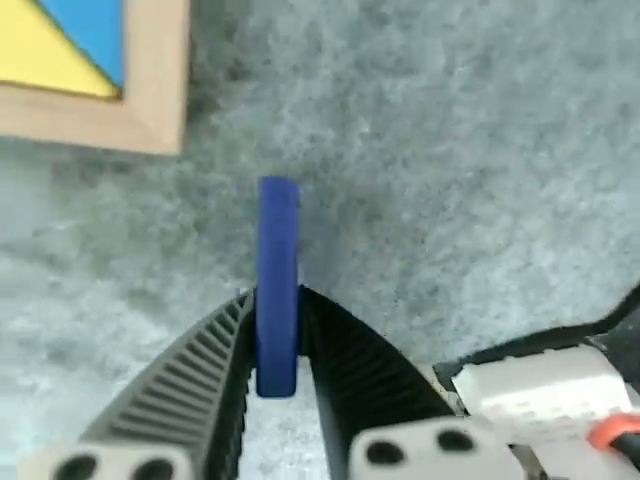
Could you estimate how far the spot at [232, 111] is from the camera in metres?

Roughly 0.098 m

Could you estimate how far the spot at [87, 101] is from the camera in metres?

Roughly 0.079 m

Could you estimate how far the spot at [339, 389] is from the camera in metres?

Roughly 0.087 m

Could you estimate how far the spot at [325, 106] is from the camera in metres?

Roughly 0.101 m

